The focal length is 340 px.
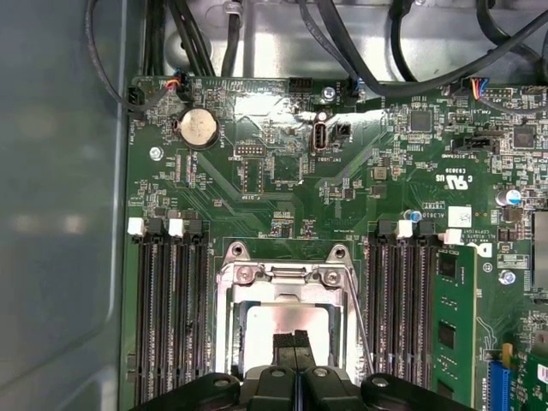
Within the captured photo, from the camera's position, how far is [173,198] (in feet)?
0.613

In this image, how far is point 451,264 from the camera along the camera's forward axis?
16.5 cm

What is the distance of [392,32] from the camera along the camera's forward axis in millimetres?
198

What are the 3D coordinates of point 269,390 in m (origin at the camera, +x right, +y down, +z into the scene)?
(-0.001, 0.052, 0.097)

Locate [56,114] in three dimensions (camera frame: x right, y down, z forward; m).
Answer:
(-0.083, -0.036, 0.129)

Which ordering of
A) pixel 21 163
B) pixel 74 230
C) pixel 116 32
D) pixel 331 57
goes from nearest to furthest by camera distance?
1. pixel 21 163
2. pixel 74 230
3. pixel 116 32
4. pixel 331 57

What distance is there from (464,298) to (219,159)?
0.141m

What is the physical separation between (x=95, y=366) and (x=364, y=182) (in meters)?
0.166

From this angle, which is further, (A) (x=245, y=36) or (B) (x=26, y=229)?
(A) (x=245, y=36)

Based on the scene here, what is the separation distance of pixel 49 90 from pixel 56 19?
1.10 inches

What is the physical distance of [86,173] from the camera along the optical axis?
152mm

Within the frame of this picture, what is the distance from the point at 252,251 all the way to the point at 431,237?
9.6 centimetres

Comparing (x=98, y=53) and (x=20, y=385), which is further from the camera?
(x=98, y=53)

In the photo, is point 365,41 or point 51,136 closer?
point 51,136

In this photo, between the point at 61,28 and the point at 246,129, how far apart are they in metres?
0.093

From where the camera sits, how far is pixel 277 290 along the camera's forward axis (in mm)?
178

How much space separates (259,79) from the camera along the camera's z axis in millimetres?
189

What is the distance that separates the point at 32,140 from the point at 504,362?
0.238m

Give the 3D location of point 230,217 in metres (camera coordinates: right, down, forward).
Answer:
(-0.023, 0.004, 0.186)

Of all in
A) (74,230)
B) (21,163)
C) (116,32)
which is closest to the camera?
(21,163)

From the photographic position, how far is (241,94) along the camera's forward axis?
0.619 ft

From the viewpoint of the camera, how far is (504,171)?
18.7 cm

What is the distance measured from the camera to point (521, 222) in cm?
18.6
